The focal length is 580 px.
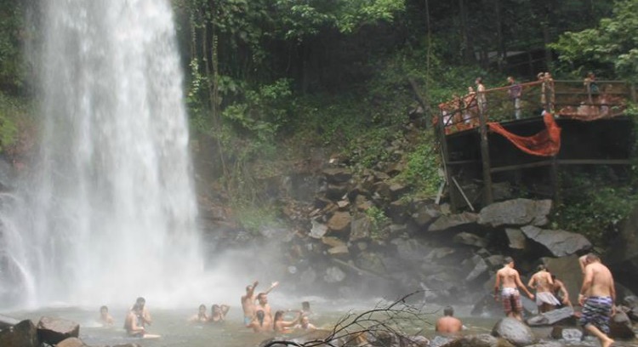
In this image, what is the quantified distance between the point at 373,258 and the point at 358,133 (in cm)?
605

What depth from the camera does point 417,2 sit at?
2389 cm

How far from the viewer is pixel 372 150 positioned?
1925cm

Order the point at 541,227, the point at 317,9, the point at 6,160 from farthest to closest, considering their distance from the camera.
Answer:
the point at 317,9, the point at 6,160, the point at 541,227

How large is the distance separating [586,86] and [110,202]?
1363 centimetres

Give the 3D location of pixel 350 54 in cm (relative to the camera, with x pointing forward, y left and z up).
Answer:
(2277, -126, 470)

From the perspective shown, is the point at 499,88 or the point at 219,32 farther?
the point at 219,32

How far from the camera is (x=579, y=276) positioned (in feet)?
40.8

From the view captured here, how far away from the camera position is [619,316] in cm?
902

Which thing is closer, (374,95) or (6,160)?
(6,160)

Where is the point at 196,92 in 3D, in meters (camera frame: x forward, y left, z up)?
(19.47, 4.16, 2.75)

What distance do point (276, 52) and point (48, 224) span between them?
1057 centimetres

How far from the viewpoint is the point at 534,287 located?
38.7 feet

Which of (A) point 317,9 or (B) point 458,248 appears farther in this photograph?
(A) point 317,9

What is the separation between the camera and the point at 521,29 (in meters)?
22.8

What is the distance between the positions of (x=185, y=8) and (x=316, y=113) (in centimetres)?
591

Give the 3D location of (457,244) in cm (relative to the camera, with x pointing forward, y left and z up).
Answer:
(1467, -353, -181)

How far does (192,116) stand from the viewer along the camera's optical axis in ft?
65.2

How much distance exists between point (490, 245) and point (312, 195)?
20.9 feet

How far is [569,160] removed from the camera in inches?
585

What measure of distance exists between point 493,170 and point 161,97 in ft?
35.1

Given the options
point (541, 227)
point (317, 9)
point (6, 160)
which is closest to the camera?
point (541, 227)

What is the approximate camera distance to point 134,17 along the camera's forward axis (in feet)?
61.9
